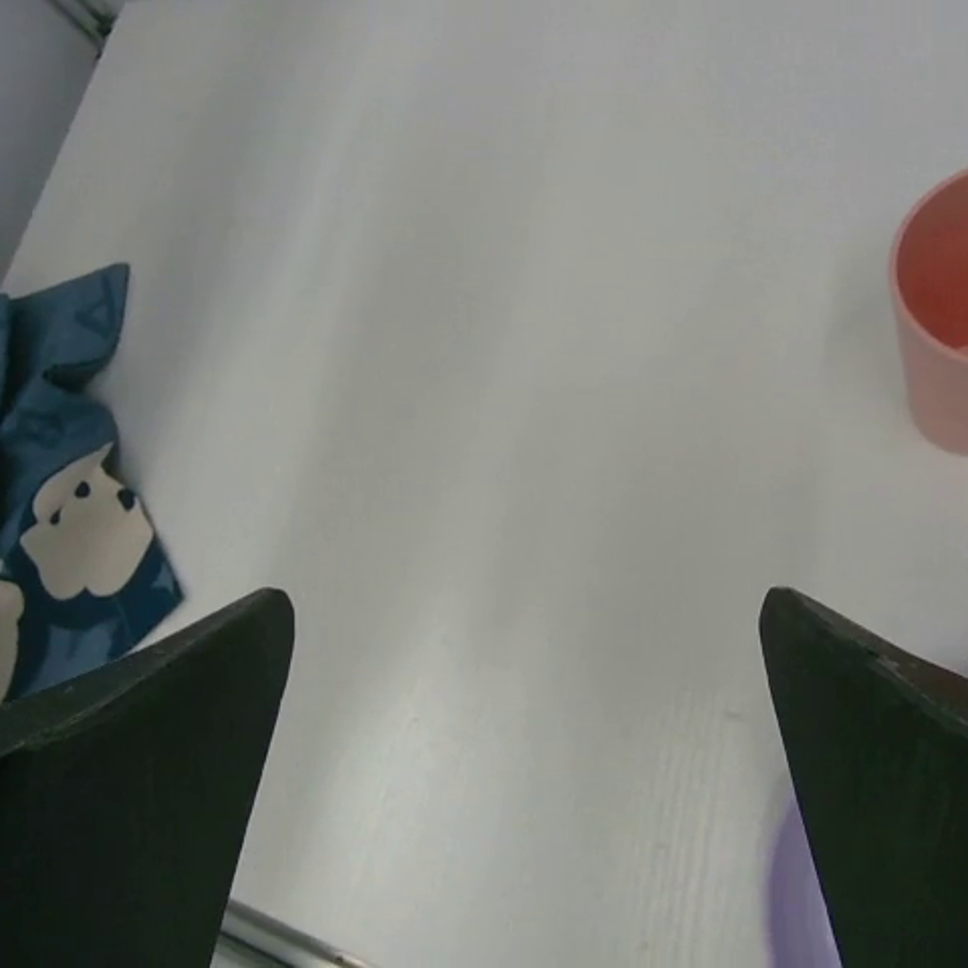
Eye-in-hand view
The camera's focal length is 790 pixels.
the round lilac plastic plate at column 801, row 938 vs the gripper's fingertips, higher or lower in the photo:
lower
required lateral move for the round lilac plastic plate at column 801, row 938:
right
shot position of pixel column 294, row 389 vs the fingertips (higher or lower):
higher
